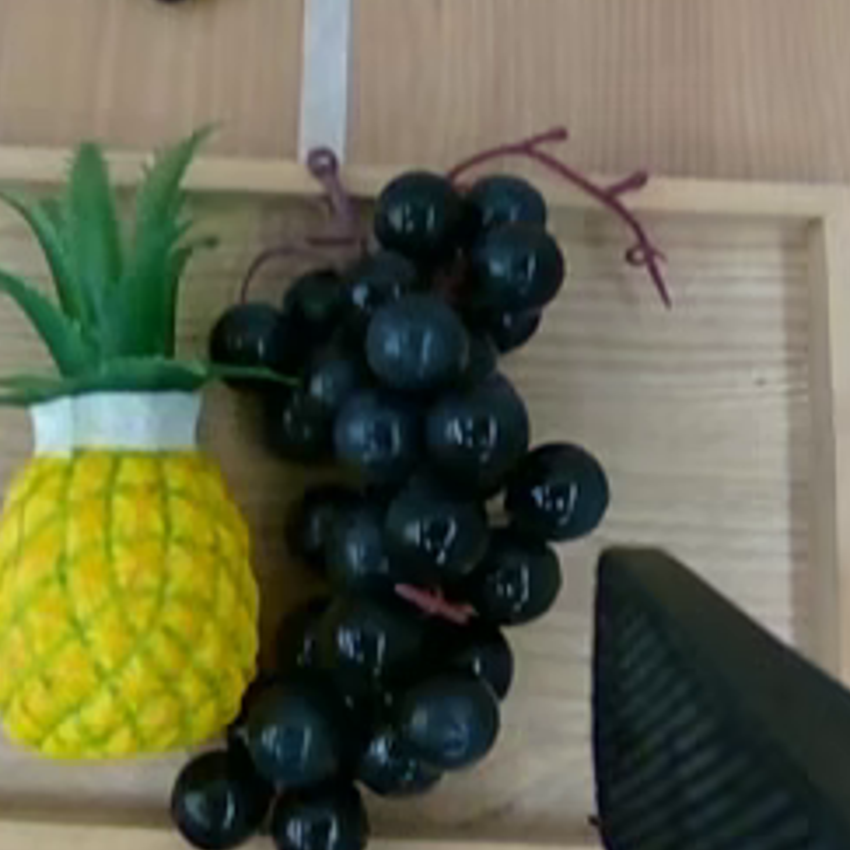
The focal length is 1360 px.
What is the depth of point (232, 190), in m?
0.329
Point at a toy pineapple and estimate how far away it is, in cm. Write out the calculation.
Location: (117, 631)
Edge pixels: (66, 186), (132, 752)
Apparent size = sqrt((132 - 66)^2 + (752 - 186)^2) = 570 px
Actual size ≈ 11.5 cm
Distance from the camera = focal length * actual size / apparent size = 1360 * 11.5 / 570 = 27.4 cm
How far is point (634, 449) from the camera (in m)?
0.328
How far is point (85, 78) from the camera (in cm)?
35.9
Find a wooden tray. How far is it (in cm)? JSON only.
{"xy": [722, 404], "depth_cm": 33.1}
